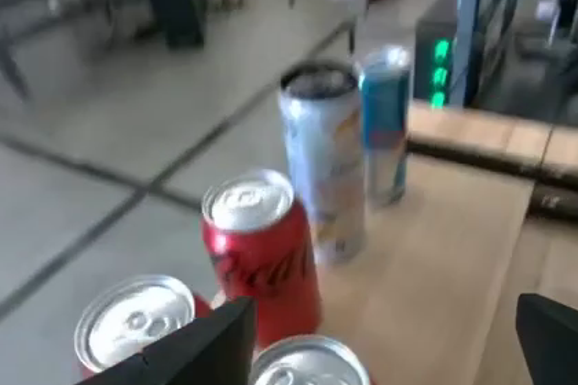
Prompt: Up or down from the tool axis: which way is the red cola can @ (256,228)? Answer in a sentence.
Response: Move the gripper down.

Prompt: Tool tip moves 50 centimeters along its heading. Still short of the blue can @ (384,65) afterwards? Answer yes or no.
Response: No.

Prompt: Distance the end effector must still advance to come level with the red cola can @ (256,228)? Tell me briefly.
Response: Roughly 13.1 centimeters.

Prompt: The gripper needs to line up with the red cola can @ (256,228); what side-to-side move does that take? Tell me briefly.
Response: Roughly 6.1 centimeters to the left.

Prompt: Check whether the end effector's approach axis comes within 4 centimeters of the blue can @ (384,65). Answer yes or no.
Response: No.

